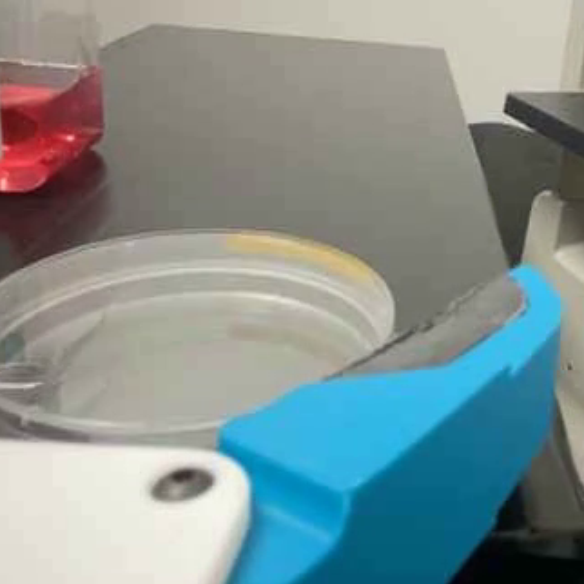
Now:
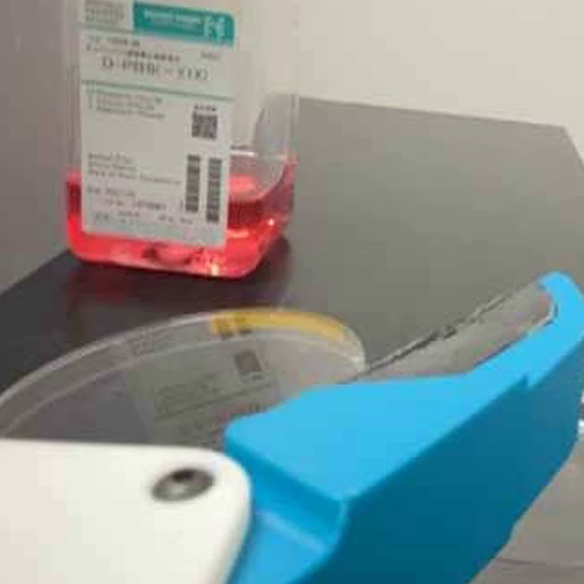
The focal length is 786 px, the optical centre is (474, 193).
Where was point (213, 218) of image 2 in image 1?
out of view
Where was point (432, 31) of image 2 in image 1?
out of view
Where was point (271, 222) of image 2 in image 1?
[69, 136]
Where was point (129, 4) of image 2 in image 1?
out of view
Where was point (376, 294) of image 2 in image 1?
[183, 204]
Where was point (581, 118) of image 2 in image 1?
[476, 46]
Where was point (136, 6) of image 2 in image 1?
out of view
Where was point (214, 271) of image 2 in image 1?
[3, 186]
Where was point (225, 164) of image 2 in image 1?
out of view
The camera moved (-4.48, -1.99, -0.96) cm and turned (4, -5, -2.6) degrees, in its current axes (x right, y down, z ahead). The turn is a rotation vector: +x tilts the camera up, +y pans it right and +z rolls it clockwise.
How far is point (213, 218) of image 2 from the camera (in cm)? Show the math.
Match in image 1: out of view, so can't triangulate
Depth by eye: about 30.5 cm
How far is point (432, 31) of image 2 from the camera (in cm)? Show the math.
Match in image 1: out of view, so can't triangulate
Depth by eye: about 109.4 cm
